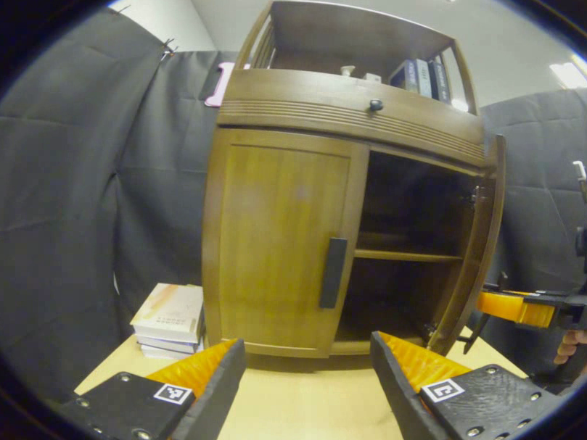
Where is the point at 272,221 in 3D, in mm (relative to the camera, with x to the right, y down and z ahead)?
(-41, 3, 451)

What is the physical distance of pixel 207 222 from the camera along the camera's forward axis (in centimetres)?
44.2

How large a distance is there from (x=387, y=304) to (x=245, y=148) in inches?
33.00

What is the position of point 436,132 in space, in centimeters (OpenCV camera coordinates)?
(32.0, -23.1, 41.8)

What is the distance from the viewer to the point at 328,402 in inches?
16.67

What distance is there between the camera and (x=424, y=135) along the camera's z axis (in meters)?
0.420

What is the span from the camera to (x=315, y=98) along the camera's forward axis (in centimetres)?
41.7

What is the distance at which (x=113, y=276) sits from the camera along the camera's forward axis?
810 millimetres

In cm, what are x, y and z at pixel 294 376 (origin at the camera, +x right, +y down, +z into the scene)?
(-0.2, 52.1, 53.5)

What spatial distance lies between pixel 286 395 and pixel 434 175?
867mm

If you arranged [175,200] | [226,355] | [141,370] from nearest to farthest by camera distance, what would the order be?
[226,355], [141,370], [175,200]

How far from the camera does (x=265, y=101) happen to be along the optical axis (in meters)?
0.418

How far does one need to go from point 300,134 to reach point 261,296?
391 mm

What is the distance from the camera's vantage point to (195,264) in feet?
3.383

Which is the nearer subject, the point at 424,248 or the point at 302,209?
the point at 302,209

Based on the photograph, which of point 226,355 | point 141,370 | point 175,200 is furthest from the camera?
point 175,200

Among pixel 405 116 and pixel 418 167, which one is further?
pixel 418 167

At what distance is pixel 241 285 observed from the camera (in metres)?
0.471

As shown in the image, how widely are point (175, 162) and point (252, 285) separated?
83.0 centimetres

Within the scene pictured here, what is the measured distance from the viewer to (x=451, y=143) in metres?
0.419

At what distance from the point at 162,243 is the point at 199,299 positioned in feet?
1.477

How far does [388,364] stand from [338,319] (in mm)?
435

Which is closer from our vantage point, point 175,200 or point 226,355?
point 226,355
